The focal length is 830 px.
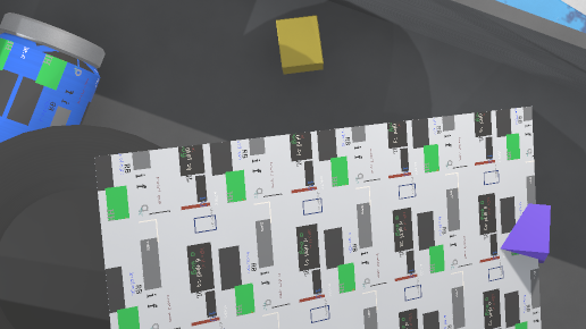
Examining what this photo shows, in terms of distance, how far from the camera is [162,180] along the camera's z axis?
1.527ft

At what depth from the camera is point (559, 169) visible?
2.111 ft

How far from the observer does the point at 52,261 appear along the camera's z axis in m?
0.590

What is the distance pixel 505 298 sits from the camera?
0.571m

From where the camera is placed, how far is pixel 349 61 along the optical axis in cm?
65.2

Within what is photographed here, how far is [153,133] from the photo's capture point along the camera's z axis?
2.145ft

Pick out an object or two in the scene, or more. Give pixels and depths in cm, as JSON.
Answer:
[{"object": "jar", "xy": [22, 89], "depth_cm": 57.8}, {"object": "block", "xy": [300, 44], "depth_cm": 62.1}]

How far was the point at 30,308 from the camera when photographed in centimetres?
59.5
